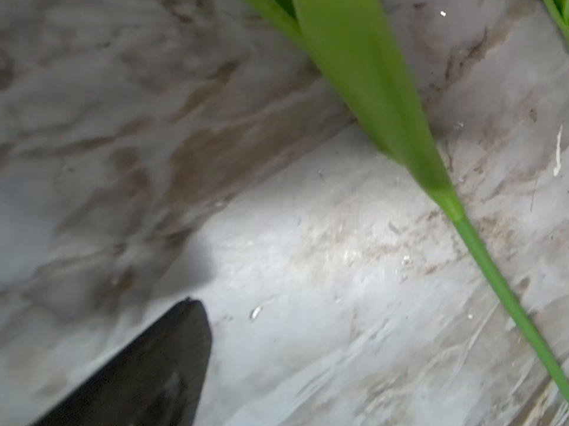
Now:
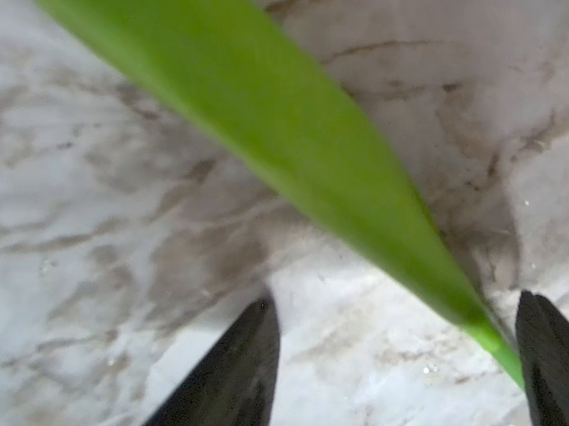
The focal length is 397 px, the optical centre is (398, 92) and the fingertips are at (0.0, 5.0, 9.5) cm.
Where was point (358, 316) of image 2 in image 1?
[348, 211]
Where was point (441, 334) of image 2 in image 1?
[414, 225]
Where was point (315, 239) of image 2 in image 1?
[318, 135]
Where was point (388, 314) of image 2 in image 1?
[372, 208]
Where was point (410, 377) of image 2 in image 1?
[390, 271]
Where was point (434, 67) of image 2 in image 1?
out of view
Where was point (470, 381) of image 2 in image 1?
[437, 271]
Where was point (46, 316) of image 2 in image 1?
[52, 231]
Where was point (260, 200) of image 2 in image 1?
[273, 99]
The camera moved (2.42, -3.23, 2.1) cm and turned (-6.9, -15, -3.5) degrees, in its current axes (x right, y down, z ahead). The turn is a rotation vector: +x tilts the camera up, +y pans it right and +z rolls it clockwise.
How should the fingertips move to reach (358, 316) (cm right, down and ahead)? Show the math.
Match in image 1: (348, 211)
Lens distortion: small
Corrected for the turn = (348, 211) rotated by (6.9, 15, 3.5) degrees = (447, 160)
Parallax in y = 160 - 316 = -156 px
Pixels from centre = 160 - 92 = 68 px
Depth = (focal length * move down - pixels from centre * move ahead) / parallax = (397 * (-3.23) - 68 * 2.1) / (-156) = (-1282.31 - 142.8) / (-156) = -1425.11 / (-156) = 9.1 cm
Right of the camera ~ -0.9 cm
Down from the camera ~ 4.8 cm
From the fingertips = (right, down, depth) - fingertips = (-0.9, 4.8, 9.1) - (0.0, 5.0, 9.5) = (-0.9, -0.2, -0.4) cm
Is that point where the fingertips would close? yes
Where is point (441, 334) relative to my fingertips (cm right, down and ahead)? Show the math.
Match in image 1: (414, 225)
Lens distortion: small
Corrected for the turn = (414, 225) rotated by (6.9, 15, 3.5) degrees = (512, 182)
Parallax in y = 182 - 334 = -152 px
Pixels from centre = 182 - 92 = 90 px
Depth = (focal length * move down - pixels from centre * move ahead) / parallax = (397 * (-3.23) - 90 * 2.1) / (-152) = (-1282.31 - 189) / (-152) = -1471.31 / (-152) = 9.7 cm
Right of the camera ~ 1.0 cm
Down from the camera ~ 5.5 cm
From the fingertips = (right, down, depth) - fingertips = (1.0, 5.5, 9.7) - (0.0, 5.0, 9.5) = (1.0, 0.5, 0.2) cm
Is that point where the fingertips would close? yes
